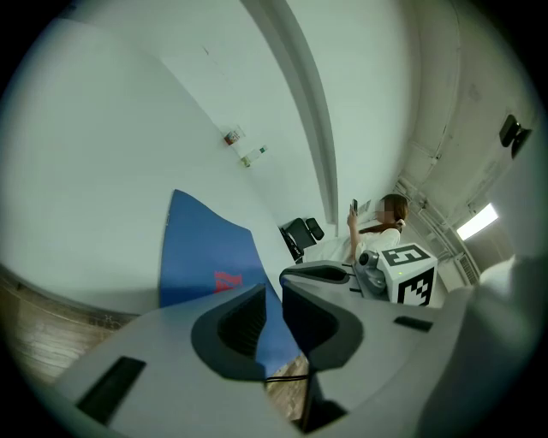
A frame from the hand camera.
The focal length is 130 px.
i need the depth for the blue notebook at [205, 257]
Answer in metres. 0.126 metres, roughly.
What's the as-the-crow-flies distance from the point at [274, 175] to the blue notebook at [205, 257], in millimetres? It comes to 1114 millimetres.
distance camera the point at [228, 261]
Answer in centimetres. The point at [228, 261] sits about 15.5 centimetres away.
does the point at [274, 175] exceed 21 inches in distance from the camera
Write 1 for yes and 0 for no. 1
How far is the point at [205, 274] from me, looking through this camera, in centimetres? Roughly 11.5 centimetres from the viewpoint.
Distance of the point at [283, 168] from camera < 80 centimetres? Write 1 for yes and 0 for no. 0
